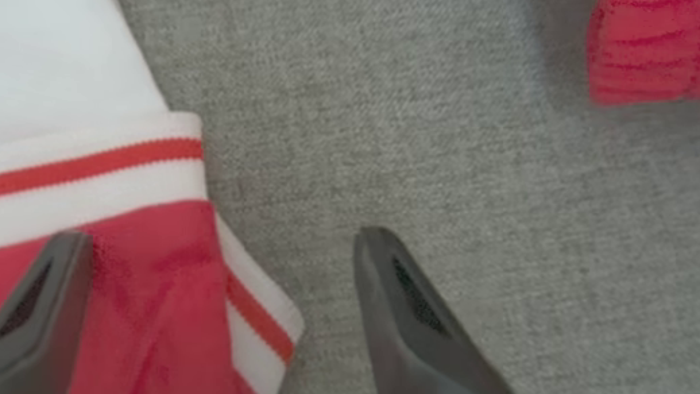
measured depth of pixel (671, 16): 4.1 inches.
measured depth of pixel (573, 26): 5.3 inches.
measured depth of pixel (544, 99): 5.2 inches.
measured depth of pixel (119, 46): 5.0 inches.
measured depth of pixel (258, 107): 5.0 inches.
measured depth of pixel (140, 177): 4.7 inches.
